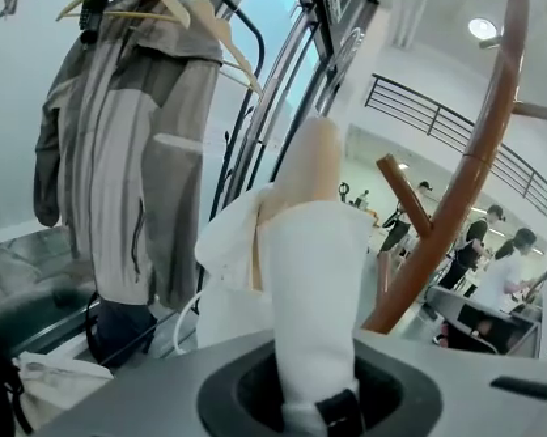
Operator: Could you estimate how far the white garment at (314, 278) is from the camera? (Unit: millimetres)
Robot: 68 mm
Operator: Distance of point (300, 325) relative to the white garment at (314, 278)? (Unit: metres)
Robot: 0.019 m
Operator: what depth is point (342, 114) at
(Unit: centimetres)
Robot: 285.9 cm
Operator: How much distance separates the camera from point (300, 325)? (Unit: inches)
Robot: 2.6 in
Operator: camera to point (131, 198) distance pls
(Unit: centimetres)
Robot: 44.4 cm
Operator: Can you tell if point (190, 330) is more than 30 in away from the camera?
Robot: yes
